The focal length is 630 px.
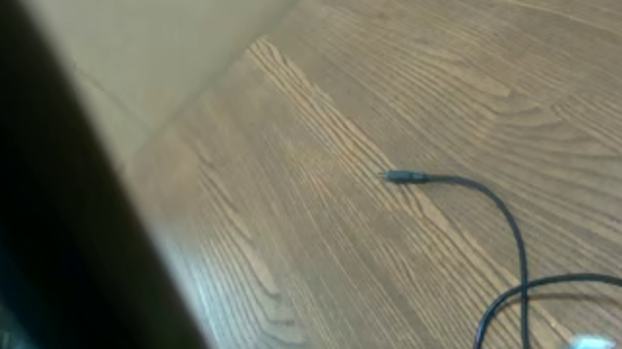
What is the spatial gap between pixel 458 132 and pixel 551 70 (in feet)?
0.319

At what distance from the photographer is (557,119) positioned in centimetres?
52.0

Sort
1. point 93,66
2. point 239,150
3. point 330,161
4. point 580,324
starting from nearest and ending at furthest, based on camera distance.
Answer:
point 580,324 → point 330,161 → point 239,150 → point 93,66

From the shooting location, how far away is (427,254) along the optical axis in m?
0.517

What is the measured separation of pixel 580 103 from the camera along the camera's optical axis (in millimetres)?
516

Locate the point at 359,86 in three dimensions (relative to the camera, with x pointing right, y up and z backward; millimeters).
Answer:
(56, 101, -724)

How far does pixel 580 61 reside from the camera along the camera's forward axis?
21.45 inches

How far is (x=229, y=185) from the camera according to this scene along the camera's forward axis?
764mm

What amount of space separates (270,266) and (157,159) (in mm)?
365

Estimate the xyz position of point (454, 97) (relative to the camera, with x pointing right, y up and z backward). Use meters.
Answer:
(0.140, 0.074, -0.615)

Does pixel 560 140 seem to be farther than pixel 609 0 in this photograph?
No

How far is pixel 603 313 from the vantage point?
0.401m

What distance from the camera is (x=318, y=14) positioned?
0.894 meters

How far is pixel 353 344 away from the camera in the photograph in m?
0.507

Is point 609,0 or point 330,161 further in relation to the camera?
point 330,161

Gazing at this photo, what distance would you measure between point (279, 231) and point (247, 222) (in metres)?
0.060

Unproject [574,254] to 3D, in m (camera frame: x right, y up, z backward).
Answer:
(0.185, -0.057, -0.438)

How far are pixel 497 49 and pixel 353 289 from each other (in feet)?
0.909

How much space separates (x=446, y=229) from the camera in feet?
1.709

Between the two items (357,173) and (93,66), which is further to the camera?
(93,66)

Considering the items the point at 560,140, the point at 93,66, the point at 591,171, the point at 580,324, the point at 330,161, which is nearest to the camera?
the point at 580,324

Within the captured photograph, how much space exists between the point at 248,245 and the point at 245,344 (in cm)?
11.9

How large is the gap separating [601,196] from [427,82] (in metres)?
0.248
